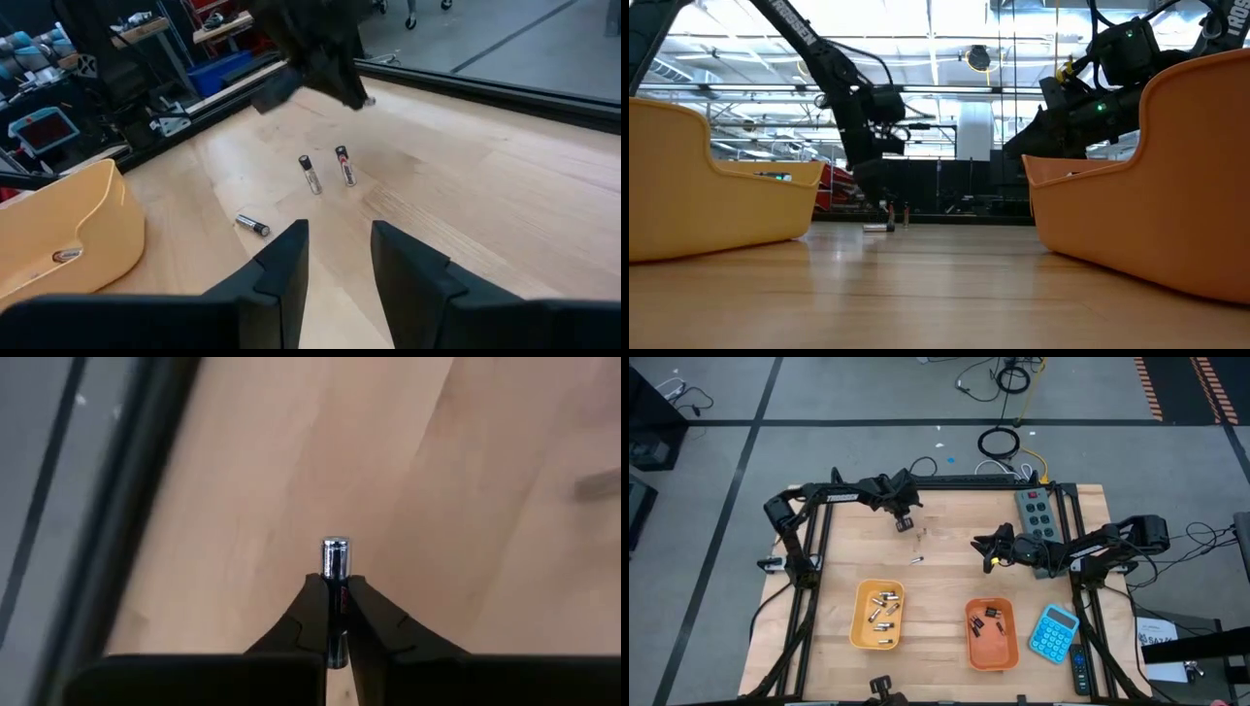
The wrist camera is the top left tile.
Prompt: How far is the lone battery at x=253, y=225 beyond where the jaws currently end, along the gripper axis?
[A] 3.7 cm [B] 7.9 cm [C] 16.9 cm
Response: C

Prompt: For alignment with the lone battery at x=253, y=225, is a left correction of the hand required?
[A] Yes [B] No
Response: A

